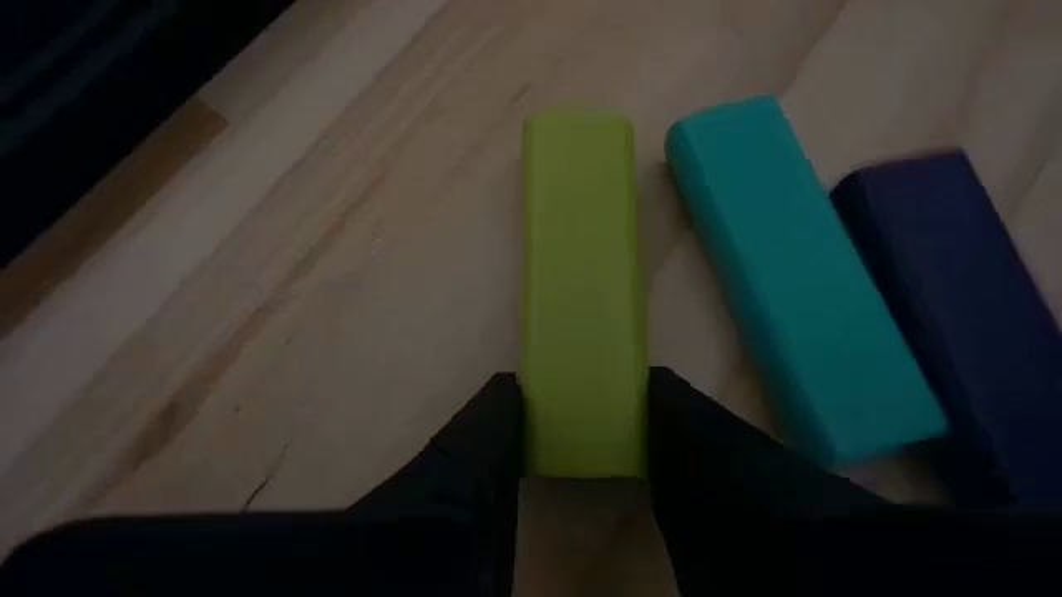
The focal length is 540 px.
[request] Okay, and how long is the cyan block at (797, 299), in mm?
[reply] around 70 millimetres
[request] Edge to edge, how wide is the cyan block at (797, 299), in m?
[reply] Approximately 0.024 metres.
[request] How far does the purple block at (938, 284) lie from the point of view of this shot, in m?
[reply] 0.093 metres from the camera.
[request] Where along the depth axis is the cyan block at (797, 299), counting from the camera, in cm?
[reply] The depth is 9.4 centimetres.
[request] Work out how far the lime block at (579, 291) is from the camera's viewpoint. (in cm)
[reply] The lime block at (579, 291) sits about 9.9 centimetres away.
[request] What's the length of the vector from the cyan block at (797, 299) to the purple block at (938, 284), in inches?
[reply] The distance is about 1.0 inches.
